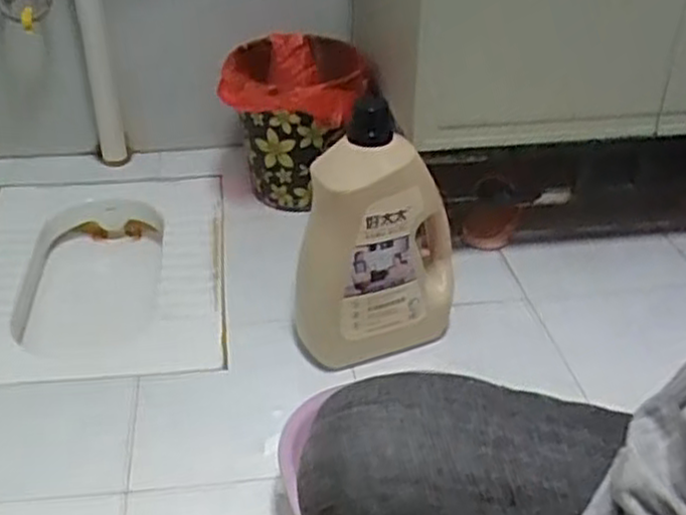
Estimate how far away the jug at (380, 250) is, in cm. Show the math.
Edges: (368, 94), (368, 361)
Physical span: about 36.1 cm
Span in pixels = 361 - 94 = 267 px
Focal length: about 780 px
Depth = focal length * physical span / span in pixels = 780 * 36.1 / 267 = 105.5 cm
